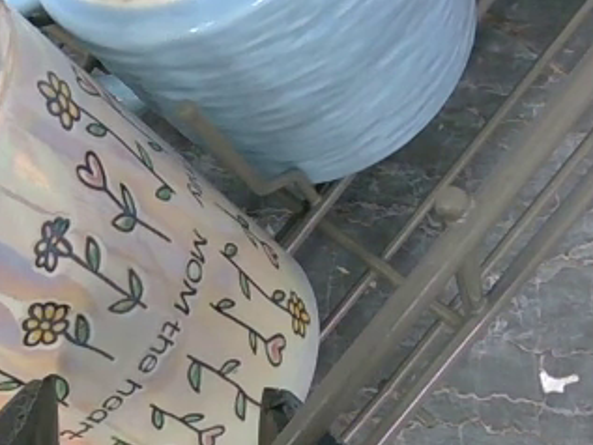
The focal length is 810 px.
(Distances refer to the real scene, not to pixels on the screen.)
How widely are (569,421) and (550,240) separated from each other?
0.057 meters

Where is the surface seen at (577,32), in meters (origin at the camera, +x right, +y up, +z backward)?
(0.090, 0.061, -0.290)

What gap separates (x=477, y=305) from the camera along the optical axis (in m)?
0.258

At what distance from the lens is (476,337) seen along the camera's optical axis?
10.49 inches

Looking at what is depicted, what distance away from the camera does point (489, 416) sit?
260 mm

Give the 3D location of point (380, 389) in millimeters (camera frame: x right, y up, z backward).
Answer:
(27, -55, -265)

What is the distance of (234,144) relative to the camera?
23.6cm

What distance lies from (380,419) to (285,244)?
0.068 m

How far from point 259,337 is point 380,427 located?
0.082 meters

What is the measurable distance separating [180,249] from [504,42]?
16.3 cm

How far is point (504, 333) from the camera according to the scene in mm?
267

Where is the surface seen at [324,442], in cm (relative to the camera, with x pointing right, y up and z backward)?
(0.4, -3.1, -11.2)

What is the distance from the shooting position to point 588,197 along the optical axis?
0.898ft

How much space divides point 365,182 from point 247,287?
0.102 m

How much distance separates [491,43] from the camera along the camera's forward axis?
295mm

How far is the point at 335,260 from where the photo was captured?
285mm

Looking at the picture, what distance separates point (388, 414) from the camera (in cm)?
26.5
